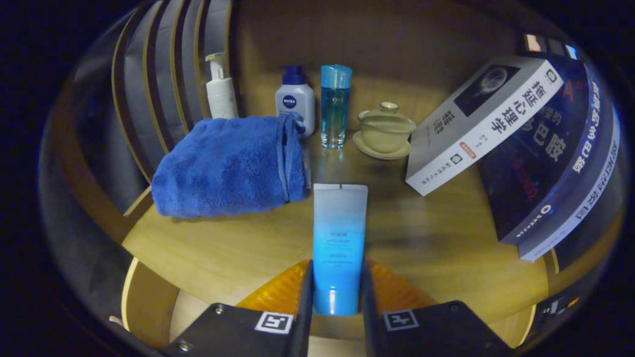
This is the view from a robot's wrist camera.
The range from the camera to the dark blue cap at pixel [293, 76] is 0.247 m.
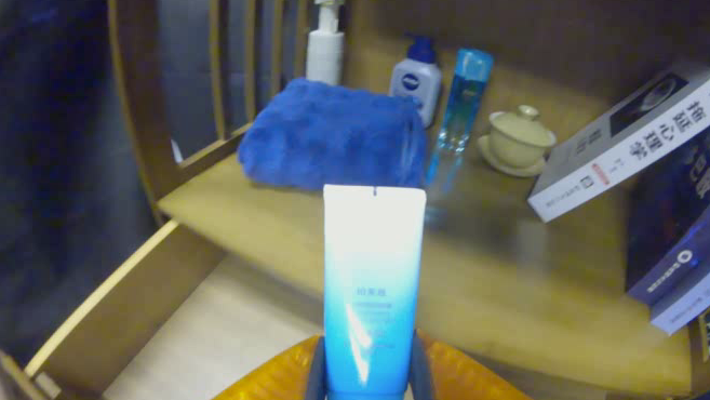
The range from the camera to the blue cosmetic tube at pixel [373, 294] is 0.121 m.
